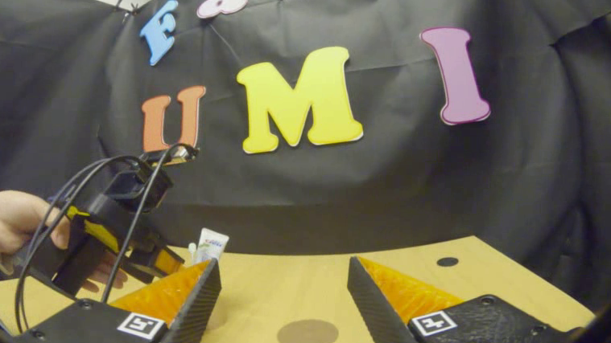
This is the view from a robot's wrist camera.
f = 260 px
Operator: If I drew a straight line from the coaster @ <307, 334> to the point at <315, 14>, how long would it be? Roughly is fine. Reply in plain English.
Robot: The Euclidean distance from the coaster @ <307, 334> to the point at <315, 14> measures 94 centimeters.
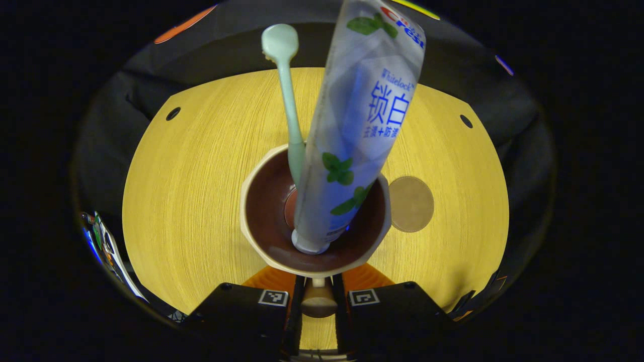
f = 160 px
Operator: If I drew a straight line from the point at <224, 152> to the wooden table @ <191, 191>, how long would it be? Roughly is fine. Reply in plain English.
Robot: The Euclidean distance from the point at <224, 152> to the wooden table @ <191, 191> measures 12 centimeters.
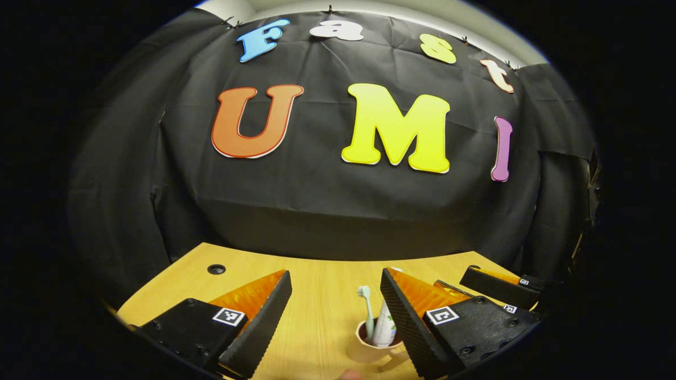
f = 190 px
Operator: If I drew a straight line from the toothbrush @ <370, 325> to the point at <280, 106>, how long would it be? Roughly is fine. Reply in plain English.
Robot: The Euclidean distance from the toothbrush @ <370, 325> to the point at <280, 106> measures 59 centimeters.
